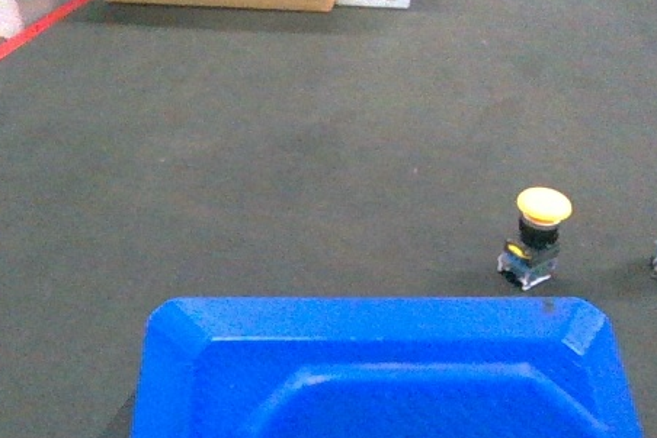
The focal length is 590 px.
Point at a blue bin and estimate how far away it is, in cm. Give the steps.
Position in the image: (311, 425)
Endpoints: (134, 425), (638, 425)
Apparent size = 638 - 134 = 504 px
Real size ~ 5.7 cm
Depth = focal length * real size / apparent size = 590 * 5.7 / 504 = 6.7 cm
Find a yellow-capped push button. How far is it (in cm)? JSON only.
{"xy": [544, 207], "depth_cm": 44.0}
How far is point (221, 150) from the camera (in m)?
0.683
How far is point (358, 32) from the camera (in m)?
1.001
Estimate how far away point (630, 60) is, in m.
0.890
